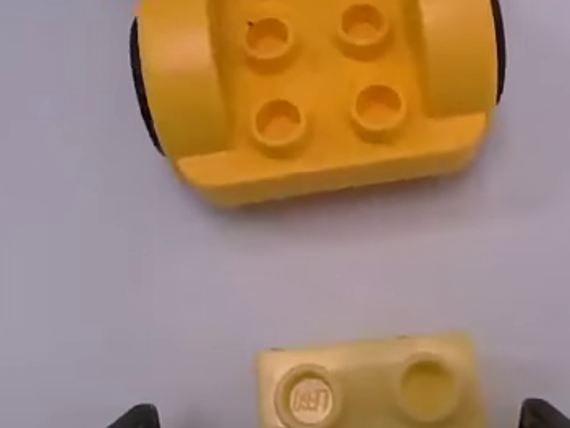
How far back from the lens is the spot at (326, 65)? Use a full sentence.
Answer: The z-distance from the camera to the spot at (326, 65) is 4.3 inches.
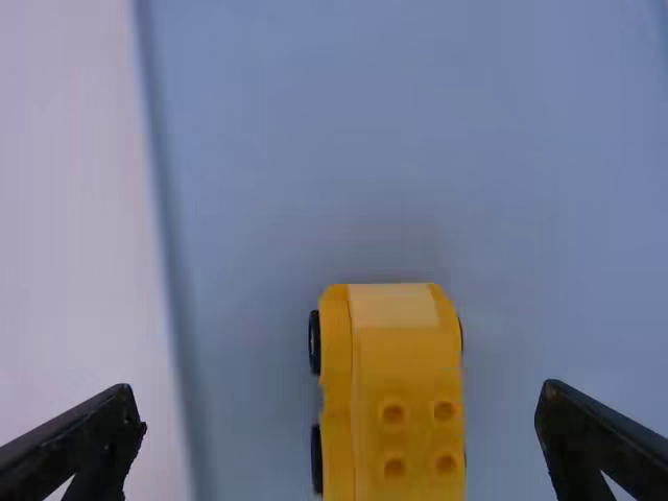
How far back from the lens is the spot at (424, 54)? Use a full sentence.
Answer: The z-distance from the camera to the spot at (424, 54) is 7.8 inches.
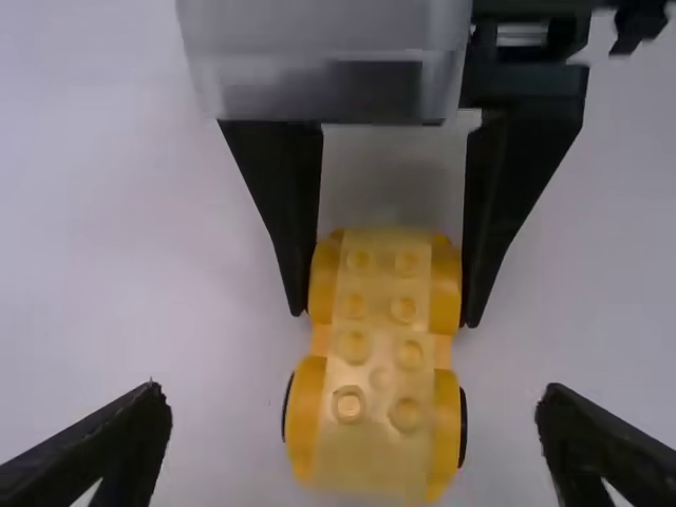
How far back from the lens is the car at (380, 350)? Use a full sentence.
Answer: The z-distance from the camera to the car at (380, 350) is 5.1 inches.
